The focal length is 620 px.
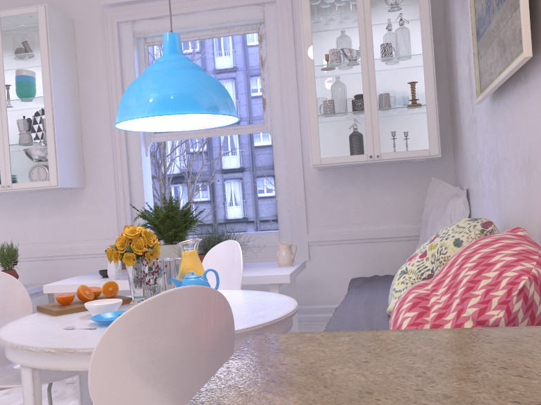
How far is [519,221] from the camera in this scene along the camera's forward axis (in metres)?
2.34

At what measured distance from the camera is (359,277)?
413 cm

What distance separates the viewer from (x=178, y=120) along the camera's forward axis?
304 centimetres

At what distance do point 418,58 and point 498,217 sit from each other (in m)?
1.49

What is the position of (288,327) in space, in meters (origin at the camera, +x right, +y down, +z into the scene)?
(0.07, 0.46, 2.27)

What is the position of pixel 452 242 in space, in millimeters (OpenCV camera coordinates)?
(675, 150, 2302)

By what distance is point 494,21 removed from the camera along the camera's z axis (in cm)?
222

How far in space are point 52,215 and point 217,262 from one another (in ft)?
6.78

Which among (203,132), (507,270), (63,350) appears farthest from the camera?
(203,132)

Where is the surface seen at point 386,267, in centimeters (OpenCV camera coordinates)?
(81, 45, 434)

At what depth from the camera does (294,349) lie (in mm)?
789

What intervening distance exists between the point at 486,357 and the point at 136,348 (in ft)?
3.02

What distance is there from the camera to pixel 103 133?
471 cm

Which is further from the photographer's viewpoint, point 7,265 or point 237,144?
point 237,144

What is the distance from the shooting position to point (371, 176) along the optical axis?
14.3 ft

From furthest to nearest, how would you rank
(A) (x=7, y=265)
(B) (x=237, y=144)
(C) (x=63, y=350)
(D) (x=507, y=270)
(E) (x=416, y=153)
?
(B) (x=237, y=144) > (A) (x=7, y=265) > (E) (x=416, y=153) > (C) (x=63, y=350) > (D) (x=507, y=270)

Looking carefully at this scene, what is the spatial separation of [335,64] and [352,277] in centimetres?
149

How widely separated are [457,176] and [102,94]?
2676 millimetres

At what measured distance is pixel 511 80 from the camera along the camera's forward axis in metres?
2.31

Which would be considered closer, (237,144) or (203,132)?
(203,132)

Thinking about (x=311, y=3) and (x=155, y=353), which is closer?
(x=155, y=353)

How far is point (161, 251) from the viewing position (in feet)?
13.2

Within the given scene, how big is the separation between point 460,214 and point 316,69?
4.23ft
